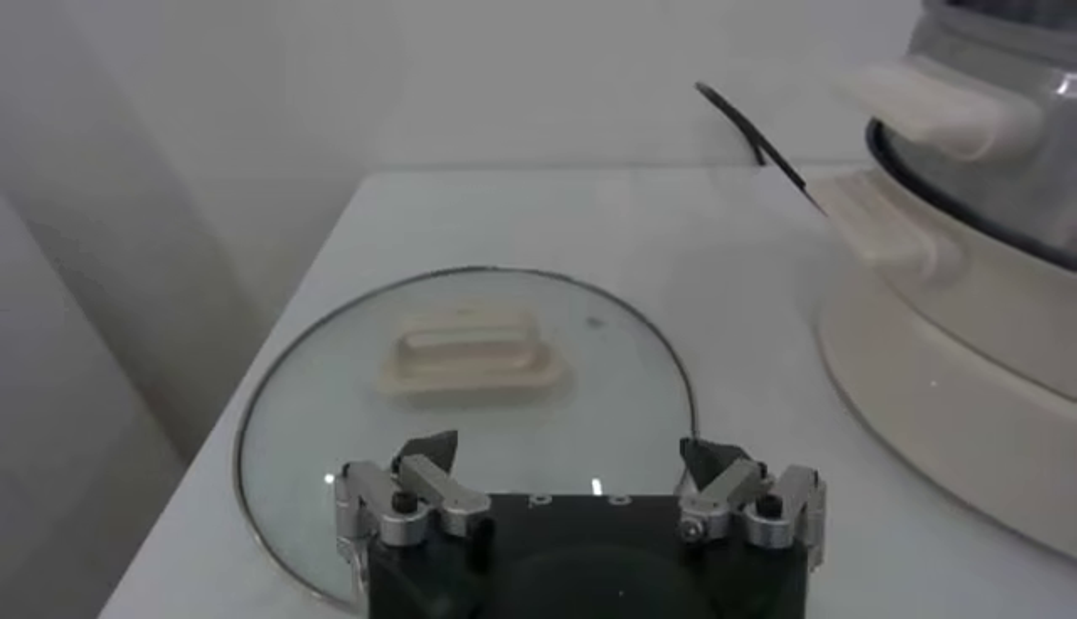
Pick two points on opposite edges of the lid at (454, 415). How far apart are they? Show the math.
Actual span ≈ 28.4 cm
Opposite edges: (237, 491), (665, 342)
Apparent span = √((665 - 237)² + (491 - 342)²) = 453 px
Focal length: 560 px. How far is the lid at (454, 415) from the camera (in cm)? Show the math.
Depth = focal length × actual span / apparent span = 560 × 28.4 / 453 = 35.1 cm
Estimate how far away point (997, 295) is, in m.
0.25
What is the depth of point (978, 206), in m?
0.25
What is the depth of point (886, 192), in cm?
29.4
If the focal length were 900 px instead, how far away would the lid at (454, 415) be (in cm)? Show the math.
Depth = focal length × actual span / apparent span = 900 × 28.4 / 453 = 56.4 cm
